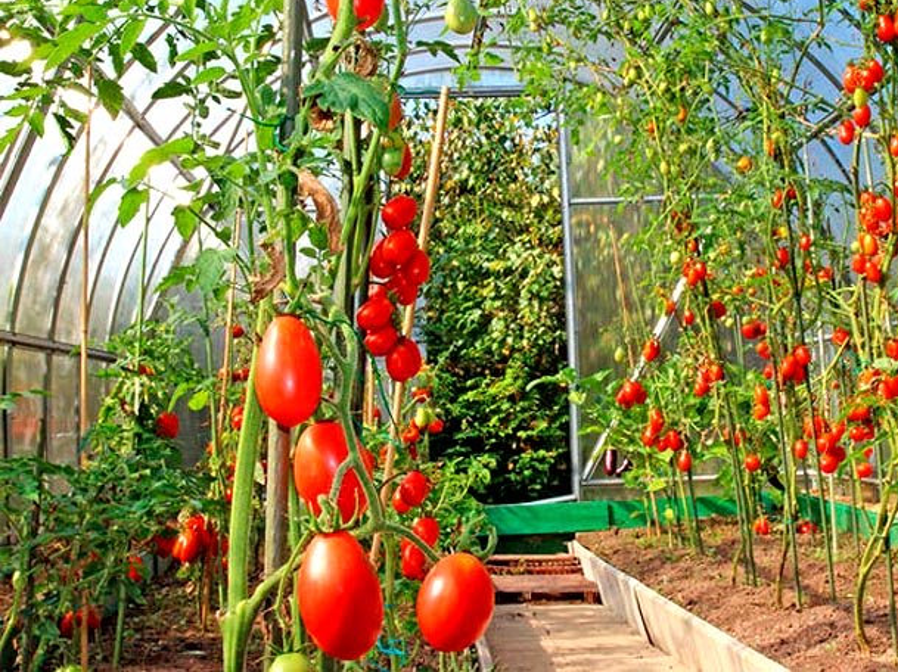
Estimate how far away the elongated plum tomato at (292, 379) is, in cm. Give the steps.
Edges: (287, 314), (287, 430)
Physical size ≈ 8.6 cm
Apparent size = 430 - 314 = 116 px
Focal length ≈ 1050 px
Depth = focal length × physical size / apparent size = 1050 × 8.6 / 116 = 77.8 cm
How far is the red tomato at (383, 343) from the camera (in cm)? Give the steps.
Edges: (366, 348), (399, 335)
Physical size ≈ 4.0 cm
Apparent size = √((399 - 366)² + (348 - 335)²) = 35 px
Depth = focal length × physical size / apparent size = 1050 × 4.0 / 35 = 120.0 cm
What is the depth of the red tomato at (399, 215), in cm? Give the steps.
Edges: (380, 212), (417, 212)
Physical size ≈ 4.3 cm
Apparent size = 417 - 380 = 37 px
Depth = focal length × physical size / apparent size = 1050 × 4.3 / 37 = 122.0 cm
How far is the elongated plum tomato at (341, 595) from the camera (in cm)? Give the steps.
Edges: (330, 532), (348, 660)
Physical size ≈ 9.0 cm
Apparent size = √((348 - 330)² + (660 - 532)²) = 129 px
Depth = focal length × physical size / apparent size = 1050 × 9.0 / 129 = 73.3 cm
